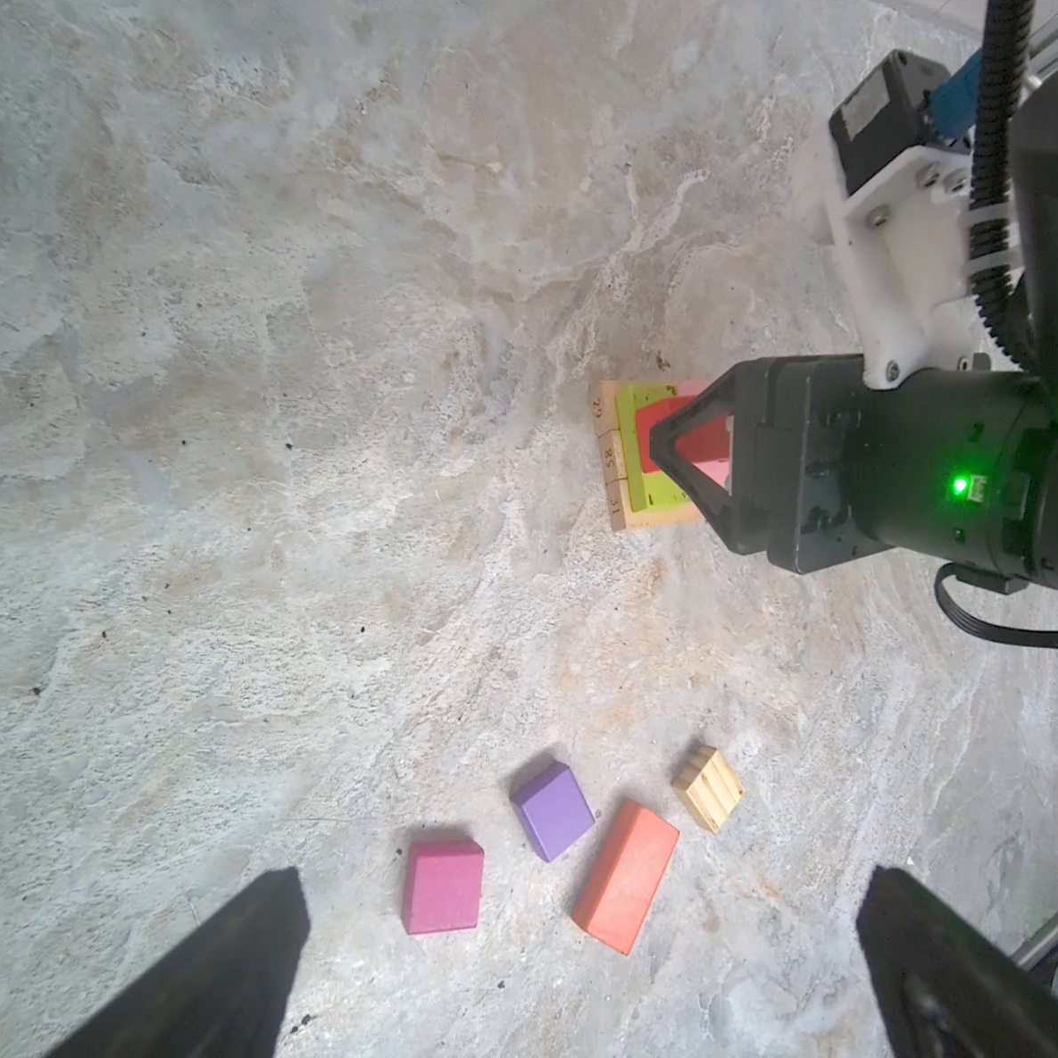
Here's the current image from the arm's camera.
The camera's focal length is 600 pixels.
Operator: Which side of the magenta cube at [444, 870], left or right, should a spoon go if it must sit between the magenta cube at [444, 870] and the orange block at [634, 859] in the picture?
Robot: right
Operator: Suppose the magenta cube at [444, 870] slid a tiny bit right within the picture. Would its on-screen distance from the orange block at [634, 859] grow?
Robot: no
